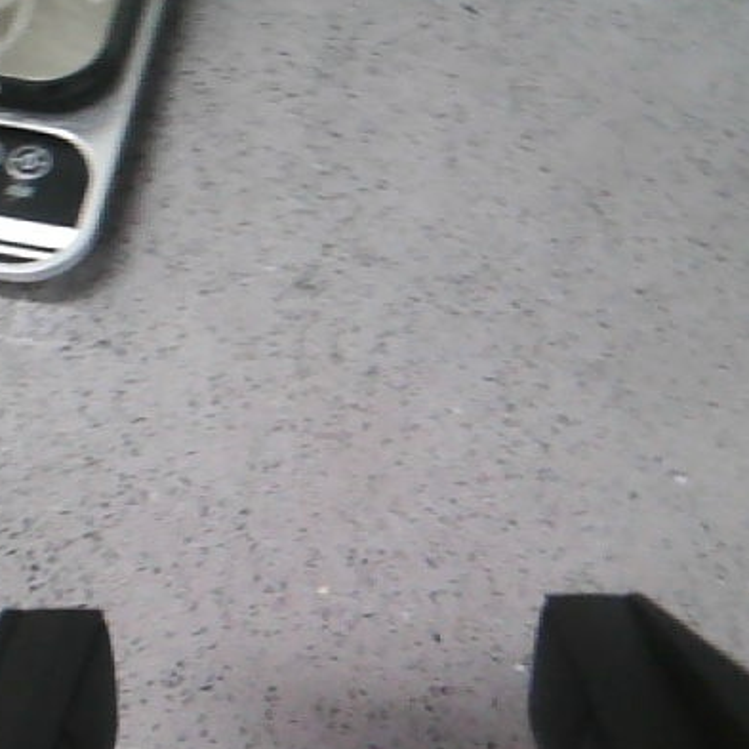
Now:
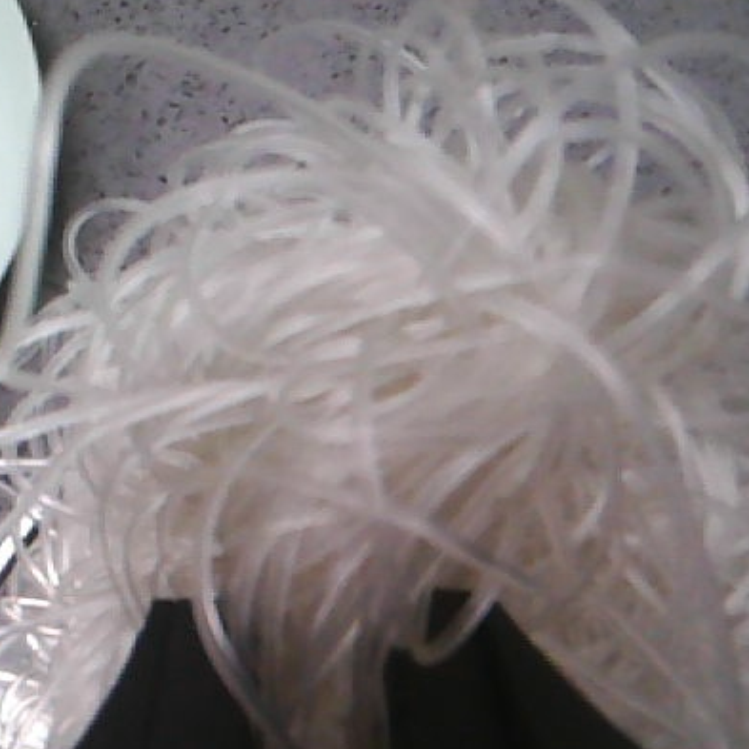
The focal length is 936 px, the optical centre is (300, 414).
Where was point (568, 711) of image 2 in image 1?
on the gripper
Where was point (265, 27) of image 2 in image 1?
out of view
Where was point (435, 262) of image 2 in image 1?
out of view
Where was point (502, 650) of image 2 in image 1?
on the gripper
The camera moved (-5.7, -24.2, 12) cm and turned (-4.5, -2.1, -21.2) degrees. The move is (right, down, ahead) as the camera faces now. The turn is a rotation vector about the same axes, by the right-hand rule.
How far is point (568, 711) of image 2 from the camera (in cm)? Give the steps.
Same point in image 1: it moves with the camera, so can't triangulate
Estimated depth ≈ 8.9 cm
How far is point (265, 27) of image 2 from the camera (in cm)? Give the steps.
Same point in image 1: out of view, so can't triangulate
Estimated depth ≈ 24.9 cm
